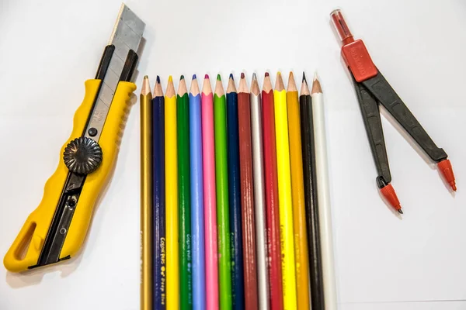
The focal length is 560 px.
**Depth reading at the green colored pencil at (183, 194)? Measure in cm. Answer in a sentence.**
The depth of the green colored pencil at (183, 194) is 32.8 cm.

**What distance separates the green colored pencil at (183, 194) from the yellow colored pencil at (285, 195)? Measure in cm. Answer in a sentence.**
Taking depth into account, the green colored pencil at (183, 194) and the yellow colored pencil at (285, 195) are 6.0 cm apart.

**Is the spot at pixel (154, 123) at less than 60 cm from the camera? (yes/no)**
Yes

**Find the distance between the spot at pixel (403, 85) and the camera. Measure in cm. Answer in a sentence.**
The distance from the camera to the spot at pixel (403, 85) is 35.3 cm.

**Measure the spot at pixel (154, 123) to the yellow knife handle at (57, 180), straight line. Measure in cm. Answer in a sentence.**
The spot at pixel (154, 123) and the yellow knife handle at (57, 180) are 6.6 cm apart.

